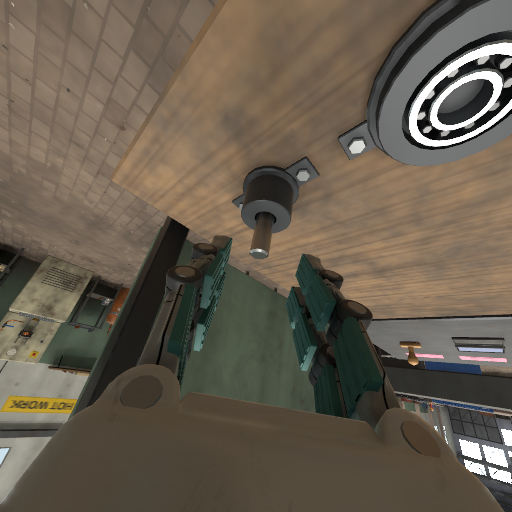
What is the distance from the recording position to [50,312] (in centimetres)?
313.5

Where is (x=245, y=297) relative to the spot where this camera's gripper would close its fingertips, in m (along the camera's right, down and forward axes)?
(-0.030, 0.085, 0.401)

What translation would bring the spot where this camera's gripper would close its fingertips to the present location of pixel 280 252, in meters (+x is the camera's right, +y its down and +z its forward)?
(0.042, -0.027, 0.244)

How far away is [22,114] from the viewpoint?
4.065ft

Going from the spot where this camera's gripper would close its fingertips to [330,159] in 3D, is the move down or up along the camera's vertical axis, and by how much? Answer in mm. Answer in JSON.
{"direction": "up", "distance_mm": 119}

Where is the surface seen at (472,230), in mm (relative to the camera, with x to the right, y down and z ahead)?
(272, -32, 270)

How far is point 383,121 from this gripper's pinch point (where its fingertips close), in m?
0.15

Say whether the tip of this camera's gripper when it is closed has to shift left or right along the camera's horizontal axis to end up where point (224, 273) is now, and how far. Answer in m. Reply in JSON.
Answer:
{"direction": "left", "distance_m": 0.027}

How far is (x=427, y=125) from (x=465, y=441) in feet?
153.38

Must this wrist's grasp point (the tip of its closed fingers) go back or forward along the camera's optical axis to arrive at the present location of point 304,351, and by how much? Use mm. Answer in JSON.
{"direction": "back", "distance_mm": 30}

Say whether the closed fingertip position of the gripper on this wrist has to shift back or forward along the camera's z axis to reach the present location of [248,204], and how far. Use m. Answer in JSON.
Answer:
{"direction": "forward", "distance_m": 0.078}

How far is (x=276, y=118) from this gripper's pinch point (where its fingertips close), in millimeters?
152

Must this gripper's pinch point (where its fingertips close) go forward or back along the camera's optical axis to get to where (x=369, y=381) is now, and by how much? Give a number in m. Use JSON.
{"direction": "back", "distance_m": 0.083}

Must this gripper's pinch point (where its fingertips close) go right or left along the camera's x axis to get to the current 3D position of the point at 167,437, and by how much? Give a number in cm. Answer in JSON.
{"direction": "left", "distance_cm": 1.8}

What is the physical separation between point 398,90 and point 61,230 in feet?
10.82

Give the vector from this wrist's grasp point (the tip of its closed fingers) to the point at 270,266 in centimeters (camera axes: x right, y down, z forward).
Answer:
(2.7, 0.1, 29.9)

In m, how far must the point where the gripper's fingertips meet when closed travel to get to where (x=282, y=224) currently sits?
0.12

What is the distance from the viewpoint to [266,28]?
0.14m

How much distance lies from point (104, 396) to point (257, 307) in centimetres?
54.2

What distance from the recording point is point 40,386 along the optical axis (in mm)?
3378
